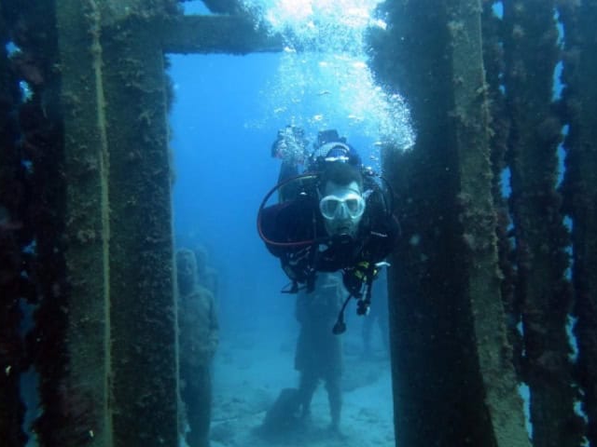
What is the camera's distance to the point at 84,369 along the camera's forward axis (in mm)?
2880

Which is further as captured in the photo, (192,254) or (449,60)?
(192,254)

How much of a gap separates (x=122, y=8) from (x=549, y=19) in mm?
3265

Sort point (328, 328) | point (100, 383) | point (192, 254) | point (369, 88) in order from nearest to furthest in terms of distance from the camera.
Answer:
point (100, 383) → point (369, 88) → point (192, 254) → point (328, 328)

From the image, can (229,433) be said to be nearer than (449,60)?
No

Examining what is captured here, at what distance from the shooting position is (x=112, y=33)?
3.21 m

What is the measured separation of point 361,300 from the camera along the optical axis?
367 centimetres

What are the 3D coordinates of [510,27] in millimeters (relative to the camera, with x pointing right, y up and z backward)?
(1706, 1577, -3432)

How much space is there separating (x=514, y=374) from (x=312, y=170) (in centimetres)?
235

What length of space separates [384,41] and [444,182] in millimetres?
1295

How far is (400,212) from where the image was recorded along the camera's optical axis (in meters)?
3.59

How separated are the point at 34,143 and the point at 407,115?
108 inches

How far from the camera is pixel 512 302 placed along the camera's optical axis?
3275mm

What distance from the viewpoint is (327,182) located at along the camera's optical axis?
3.46 metres

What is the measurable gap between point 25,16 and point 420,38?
292cm

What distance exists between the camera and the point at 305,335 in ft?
33.0

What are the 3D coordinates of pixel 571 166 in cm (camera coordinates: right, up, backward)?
(222, 47, -345)

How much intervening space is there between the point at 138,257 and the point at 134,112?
106cm

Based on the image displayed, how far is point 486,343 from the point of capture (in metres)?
2.98

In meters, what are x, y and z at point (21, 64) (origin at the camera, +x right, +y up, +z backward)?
(-1.89, 1.09, -3.03)

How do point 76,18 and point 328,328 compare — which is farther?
point 328,328

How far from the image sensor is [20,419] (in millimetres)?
3031

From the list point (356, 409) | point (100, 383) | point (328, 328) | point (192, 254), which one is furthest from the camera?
point (356, 409)
